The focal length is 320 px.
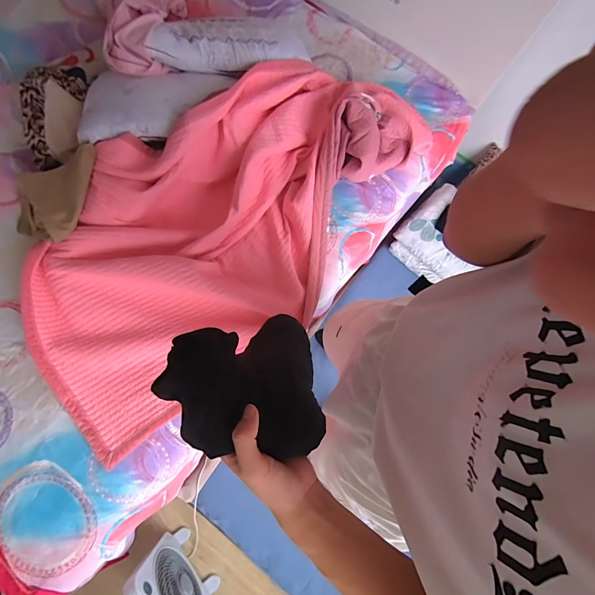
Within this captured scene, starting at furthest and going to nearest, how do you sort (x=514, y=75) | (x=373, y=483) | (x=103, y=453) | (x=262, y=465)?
(x=514, y=75), (x=103, y=453), (x=373, y=483), (x=262, y=465)

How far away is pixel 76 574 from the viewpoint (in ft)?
2.831

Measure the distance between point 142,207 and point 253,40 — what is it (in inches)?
29.58

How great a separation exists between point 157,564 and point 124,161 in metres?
1.340

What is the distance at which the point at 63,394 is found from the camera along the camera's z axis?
3.051 ft

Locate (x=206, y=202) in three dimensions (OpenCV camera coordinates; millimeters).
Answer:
(-334, -351, 1170)

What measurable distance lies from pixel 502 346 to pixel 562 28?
1.534 m

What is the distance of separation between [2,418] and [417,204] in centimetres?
183.5

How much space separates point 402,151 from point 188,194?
0.820m

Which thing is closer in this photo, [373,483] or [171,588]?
[373,483]

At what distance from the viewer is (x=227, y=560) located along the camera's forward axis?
131.7cm

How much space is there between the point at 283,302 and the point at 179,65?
936mm

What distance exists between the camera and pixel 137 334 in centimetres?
99.5

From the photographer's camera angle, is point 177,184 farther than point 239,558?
No

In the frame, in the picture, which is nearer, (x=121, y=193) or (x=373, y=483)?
(x=373, y=483)

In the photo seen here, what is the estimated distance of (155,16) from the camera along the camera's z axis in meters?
1.118

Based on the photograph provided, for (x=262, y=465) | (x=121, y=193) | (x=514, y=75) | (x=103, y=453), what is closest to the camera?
(x=262, y=465)

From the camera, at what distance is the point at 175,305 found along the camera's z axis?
3.442 feet

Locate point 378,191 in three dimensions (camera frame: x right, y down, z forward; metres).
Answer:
(0.320, -0.417, 1.249)

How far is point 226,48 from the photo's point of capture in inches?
45.82

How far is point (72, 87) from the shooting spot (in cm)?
116.8

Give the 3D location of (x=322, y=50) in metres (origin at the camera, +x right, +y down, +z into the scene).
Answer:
(0.118, -1.177, 1.511)

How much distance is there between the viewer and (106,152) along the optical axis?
100.2 centimetres
